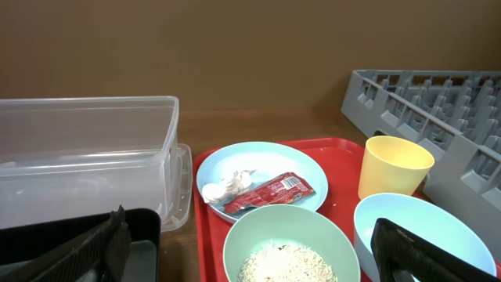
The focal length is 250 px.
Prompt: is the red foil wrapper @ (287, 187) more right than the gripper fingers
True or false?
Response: true

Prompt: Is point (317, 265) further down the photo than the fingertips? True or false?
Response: true

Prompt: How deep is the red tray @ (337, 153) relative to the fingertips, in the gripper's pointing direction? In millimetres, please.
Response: 334

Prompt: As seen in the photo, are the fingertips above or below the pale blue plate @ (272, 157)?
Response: below

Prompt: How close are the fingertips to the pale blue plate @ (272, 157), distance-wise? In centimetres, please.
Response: 33.6

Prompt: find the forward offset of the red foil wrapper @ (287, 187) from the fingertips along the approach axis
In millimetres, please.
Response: 215

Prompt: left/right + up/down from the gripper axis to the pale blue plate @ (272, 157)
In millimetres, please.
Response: right 36, then down 141

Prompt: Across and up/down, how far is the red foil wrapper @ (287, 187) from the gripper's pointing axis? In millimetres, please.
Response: right 51, then down 138

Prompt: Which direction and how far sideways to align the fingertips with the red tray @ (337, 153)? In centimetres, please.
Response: right 15.6

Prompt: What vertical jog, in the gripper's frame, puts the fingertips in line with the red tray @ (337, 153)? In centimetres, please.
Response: down 14.8

